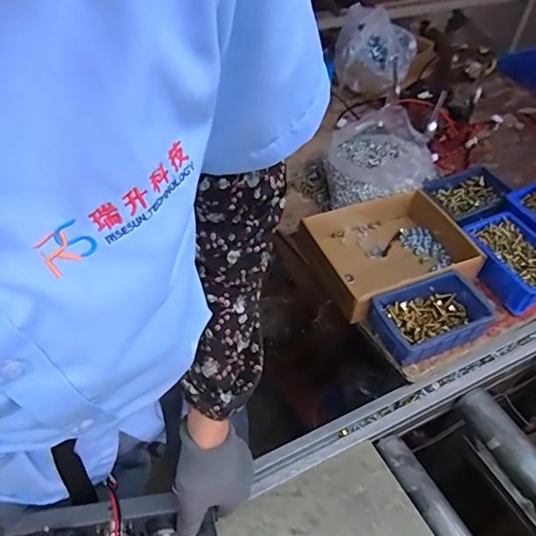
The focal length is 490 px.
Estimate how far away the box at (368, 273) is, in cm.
74.8
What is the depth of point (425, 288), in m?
0.640
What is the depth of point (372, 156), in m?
0.790
